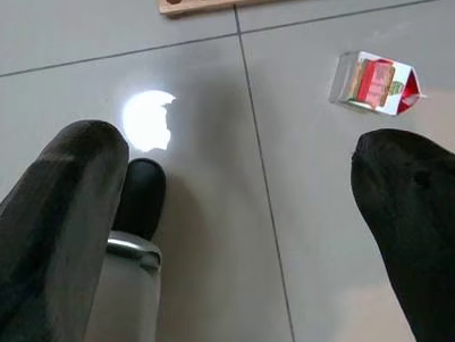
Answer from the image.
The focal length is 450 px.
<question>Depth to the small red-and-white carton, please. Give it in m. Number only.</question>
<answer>0.578</answer>
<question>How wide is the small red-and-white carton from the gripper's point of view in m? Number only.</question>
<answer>0.069</answer>
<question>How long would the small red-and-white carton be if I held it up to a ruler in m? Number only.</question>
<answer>0.112</answer>
